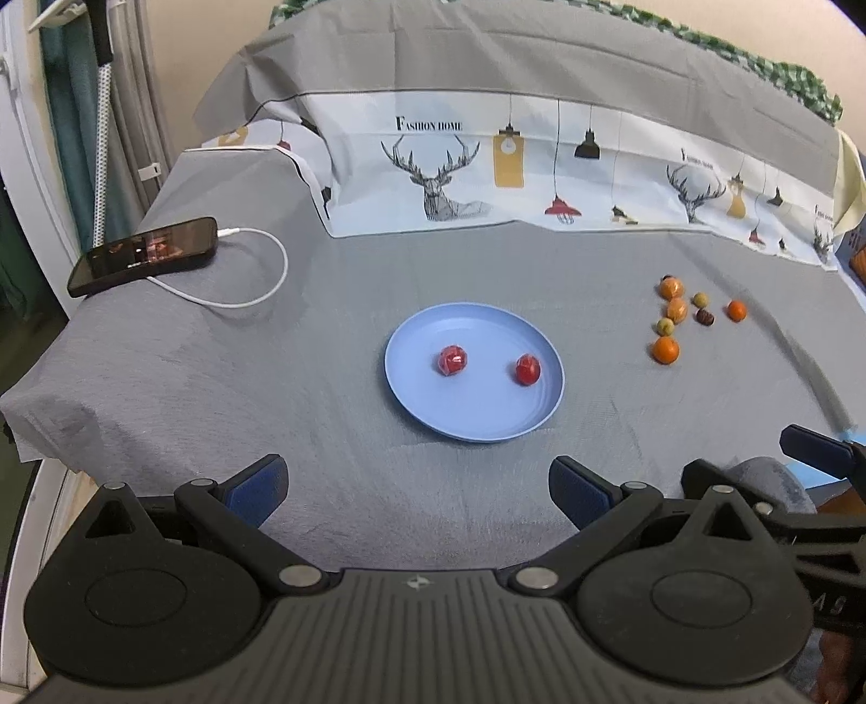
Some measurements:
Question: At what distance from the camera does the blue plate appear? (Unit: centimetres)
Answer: ~42.1cm

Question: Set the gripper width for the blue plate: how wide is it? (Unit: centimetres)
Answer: ~19.8cm

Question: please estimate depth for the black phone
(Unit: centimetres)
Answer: ~31.7cm

